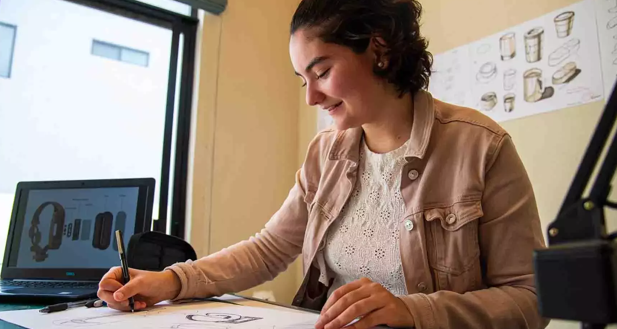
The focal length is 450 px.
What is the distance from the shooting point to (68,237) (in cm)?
129

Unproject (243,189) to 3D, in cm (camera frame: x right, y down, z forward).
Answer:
(-30, 11, 202)

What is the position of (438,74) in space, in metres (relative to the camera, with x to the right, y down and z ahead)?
(0.46, -0.32, 1.59)

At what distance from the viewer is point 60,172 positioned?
174 centimetres

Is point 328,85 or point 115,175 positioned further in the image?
point 115,175

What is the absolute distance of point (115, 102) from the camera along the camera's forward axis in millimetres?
1902

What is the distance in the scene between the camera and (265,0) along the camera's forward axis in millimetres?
2214

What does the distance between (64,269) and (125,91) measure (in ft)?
3.01

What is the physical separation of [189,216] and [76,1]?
98 centimetres

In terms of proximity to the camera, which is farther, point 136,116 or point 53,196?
point 136,116

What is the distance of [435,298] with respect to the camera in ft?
2.13

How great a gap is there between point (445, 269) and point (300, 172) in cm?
42

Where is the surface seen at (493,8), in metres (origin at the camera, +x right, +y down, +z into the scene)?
(0.59, -0.50, 1.44)

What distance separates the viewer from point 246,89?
6.88ft

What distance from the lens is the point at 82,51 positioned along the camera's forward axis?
1.84 m

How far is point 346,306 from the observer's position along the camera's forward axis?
1.95 ft

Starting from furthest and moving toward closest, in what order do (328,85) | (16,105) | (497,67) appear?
(16,105), (497,67), (328,85)

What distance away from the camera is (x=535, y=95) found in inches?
50.7

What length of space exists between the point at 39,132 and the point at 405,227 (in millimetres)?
1509

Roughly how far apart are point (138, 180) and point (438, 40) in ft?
3.69

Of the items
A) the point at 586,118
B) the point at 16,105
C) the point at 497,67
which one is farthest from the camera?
the point at 16,105

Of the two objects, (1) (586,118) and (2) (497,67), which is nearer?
(1) (586,118)

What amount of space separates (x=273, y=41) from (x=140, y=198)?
1208mm
